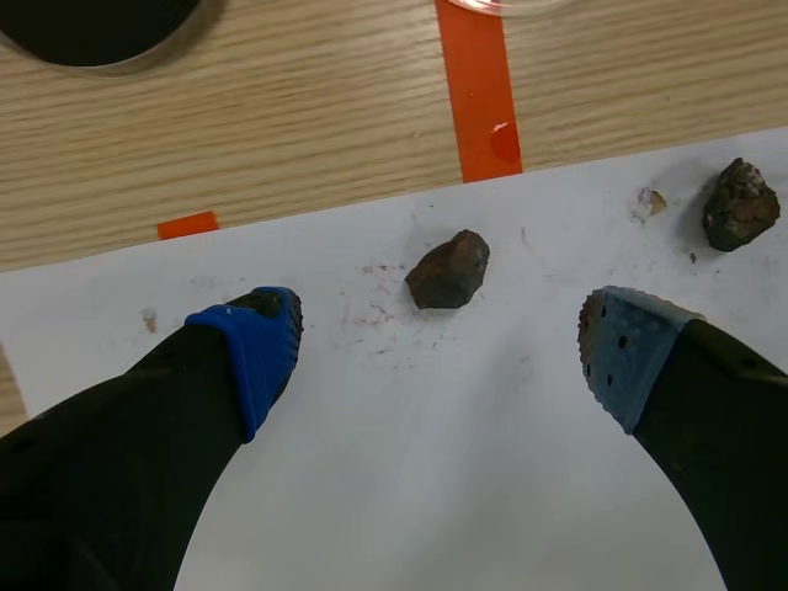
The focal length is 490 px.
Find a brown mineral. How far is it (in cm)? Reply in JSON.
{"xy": [448, 269], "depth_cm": 14.5}
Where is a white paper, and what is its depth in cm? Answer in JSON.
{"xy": [493, 468], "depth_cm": 17.6}
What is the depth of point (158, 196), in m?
0.156
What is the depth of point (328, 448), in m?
0.173
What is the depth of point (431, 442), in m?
0.174
